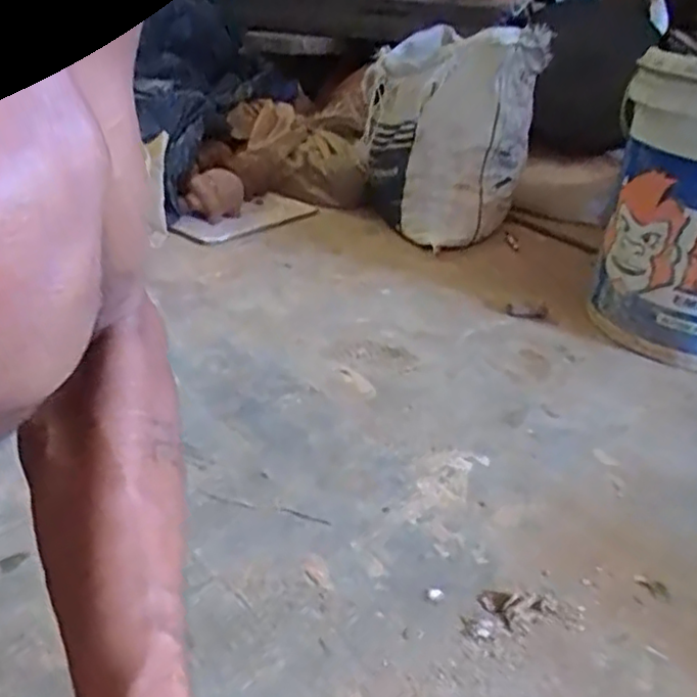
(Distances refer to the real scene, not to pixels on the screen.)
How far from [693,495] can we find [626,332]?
0.32 m

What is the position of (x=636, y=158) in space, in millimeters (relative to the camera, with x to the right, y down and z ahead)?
(371, -244, 882)

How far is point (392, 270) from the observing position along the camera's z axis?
1120 mm

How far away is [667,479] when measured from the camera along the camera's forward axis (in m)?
0.70

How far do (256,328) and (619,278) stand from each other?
0.49 meters

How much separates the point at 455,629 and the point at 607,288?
62.2 cm

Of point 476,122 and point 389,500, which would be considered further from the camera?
point 476,122

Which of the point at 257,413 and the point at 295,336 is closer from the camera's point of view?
the point at 257,413

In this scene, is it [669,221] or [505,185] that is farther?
[505,185]

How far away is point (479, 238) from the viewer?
1219 millimetres

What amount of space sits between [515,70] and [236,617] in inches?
40.34

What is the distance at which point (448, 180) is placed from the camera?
1.21 meters

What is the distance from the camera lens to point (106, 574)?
0.29 metres

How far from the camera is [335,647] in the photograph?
19.09 inches

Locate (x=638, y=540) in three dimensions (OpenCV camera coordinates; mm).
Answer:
(257, 170, 608)

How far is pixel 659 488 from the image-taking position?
2.233 feet

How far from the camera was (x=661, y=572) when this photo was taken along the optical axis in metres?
0.58

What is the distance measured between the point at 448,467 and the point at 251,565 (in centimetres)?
22.8

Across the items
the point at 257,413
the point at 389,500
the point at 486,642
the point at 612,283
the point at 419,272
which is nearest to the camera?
the point at 486,642

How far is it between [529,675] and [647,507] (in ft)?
0.81

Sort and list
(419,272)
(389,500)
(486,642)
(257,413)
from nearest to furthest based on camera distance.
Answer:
1. (486,642)
2. (389,500)
3. (257,413)
4. (419,272)

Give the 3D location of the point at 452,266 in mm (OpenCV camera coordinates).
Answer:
(170, -135, 1121)

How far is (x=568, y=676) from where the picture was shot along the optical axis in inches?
19.08
